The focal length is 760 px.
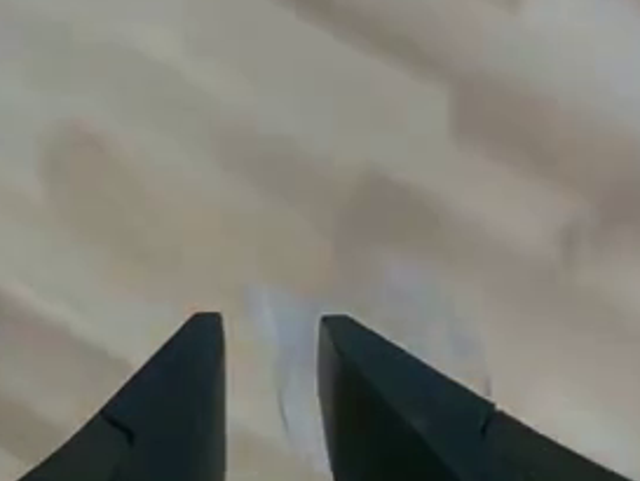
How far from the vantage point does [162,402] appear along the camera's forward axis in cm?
7.5

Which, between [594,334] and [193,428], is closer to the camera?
[193,428]

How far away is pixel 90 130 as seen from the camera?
0.335 metres

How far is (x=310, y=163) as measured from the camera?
0.337m

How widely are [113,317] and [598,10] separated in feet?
0.812

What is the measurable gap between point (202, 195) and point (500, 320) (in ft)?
0.463

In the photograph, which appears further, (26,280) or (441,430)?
(26,280)

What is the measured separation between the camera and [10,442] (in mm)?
357

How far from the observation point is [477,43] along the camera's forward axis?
32.9cm

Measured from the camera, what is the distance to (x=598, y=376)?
0.350 m

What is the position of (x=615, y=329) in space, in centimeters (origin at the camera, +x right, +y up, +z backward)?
(12.4, -3.8, -34.7)

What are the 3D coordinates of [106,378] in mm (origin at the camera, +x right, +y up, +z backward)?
(-101, -65, -352)

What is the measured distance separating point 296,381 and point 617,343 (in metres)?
0.139

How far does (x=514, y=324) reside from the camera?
1.137ft

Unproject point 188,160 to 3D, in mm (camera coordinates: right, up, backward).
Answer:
(-59, 36, -337)

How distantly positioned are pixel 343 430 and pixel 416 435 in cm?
2.4

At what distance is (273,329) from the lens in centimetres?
34.8

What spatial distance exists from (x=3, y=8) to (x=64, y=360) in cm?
16.5

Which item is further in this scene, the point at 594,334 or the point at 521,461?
the point at 594,334

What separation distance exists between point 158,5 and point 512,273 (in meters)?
0.193

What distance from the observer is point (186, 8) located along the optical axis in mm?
327
